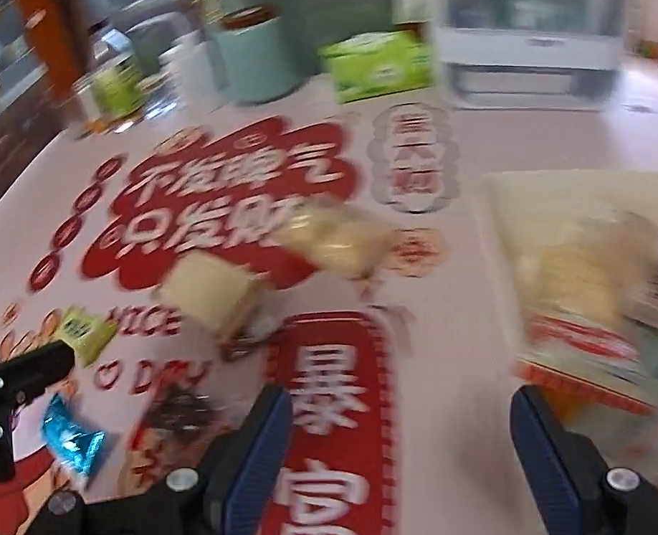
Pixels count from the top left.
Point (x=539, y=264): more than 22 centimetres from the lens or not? yes
